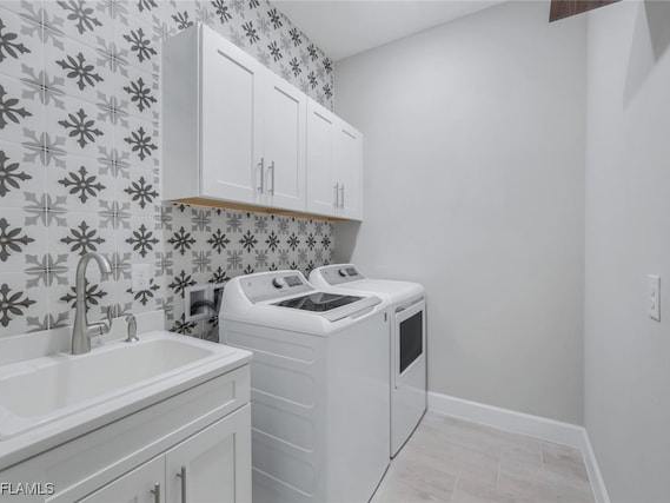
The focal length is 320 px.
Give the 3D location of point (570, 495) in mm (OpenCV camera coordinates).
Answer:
(1170, 1209, 1540)

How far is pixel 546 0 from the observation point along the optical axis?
194cm

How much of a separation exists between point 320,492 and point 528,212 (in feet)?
6.32

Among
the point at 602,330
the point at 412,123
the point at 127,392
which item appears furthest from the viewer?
the point at 412,123

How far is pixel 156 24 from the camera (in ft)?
4.88

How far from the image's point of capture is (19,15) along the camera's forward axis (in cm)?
110

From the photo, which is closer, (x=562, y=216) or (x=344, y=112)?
(x=562, y=216)

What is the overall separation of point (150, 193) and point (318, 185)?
962mm

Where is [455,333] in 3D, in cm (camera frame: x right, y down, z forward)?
(87, 59, 228)

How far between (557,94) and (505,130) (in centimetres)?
33

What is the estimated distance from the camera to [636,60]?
3.42 ft

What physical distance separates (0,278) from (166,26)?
1.25 meters

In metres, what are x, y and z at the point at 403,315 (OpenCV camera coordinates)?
(0.42, 0.39, 1.94)

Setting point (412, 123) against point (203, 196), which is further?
point (412, 123)

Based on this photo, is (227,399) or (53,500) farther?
(227,399)

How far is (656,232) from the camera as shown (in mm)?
883

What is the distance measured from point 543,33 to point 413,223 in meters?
1.43

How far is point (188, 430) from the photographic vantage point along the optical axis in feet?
3.12

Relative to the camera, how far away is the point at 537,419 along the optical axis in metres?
1.99

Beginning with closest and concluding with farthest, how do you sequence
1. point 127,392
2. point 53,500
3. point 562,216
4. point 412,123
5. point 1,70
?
point 53,500 → point 127,392 → point 1,70 → point 562,216 → point 412,123

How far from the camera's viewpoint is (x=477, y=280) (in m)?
2.19

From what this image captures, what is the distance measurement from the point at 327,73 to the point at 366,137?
66 cm

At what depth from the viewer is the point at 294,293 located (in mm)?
1886
